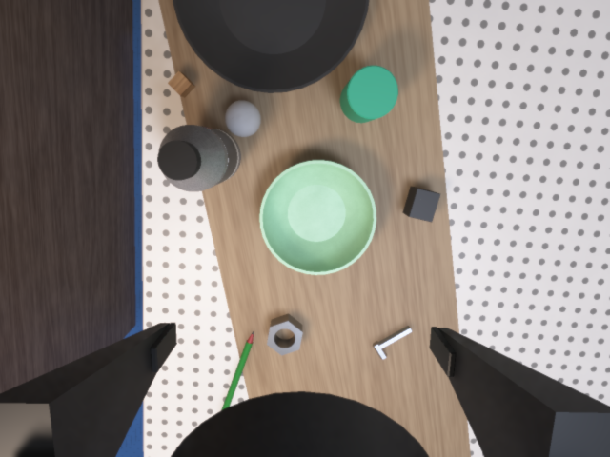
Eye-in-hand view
lateral and vertical end effector move to the bowl at pixel 317,217 = 0.6 inches right, 0.1 inches up
lateral and vertical end effector move to the bottle at pixel 198,157 = 3.2 inches left, 2.8 inches up
lateral and vertical end effector move to the nut at pixel 281,343 = 1.1 inches left, 5.8 inches down
lateral and vertical end effector move to the ball at pixel 242,118 = 2.4 inches left, 4.3 inches up
lateral and vertical end effector move to the hex key at pixel 389,341 = 4.0 inches right, 5.8 inches down
lateral and vertical end effector move to the block at pixel 181,84 = 4.9 inches left, 5.6 inches up
